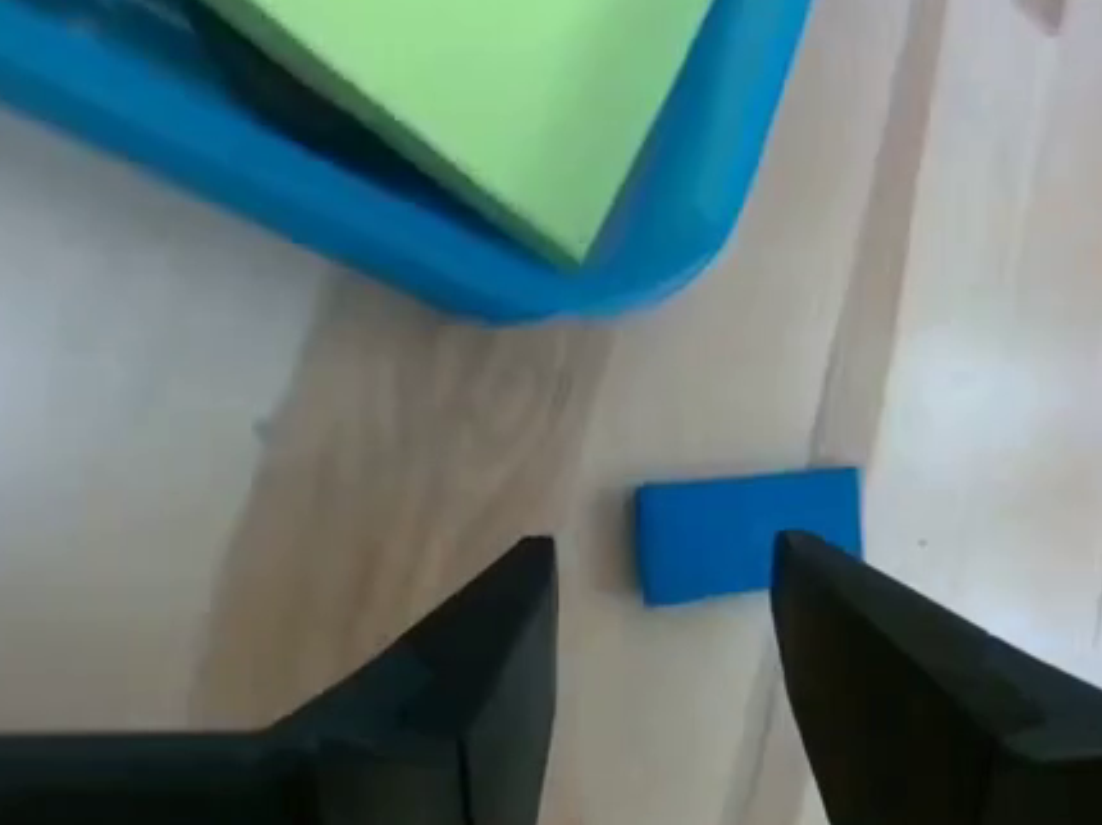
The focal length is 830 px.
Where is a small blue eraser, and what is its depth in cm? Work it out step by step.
Location: (747, 534)
Opposite edges: (744, 478), (755, 591)
Apparent size = √((755 − 744)² + (591 − 478)²) = 114 px
Real size ≈ 1.9 cm
Depth = focal length × real size / apparent size = 830 × 1.9 / 114 = 13.8 cm
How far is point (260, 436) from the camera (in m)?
0.114
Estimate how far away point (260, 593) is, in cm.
11.2
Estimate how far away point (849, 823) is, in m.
0.083
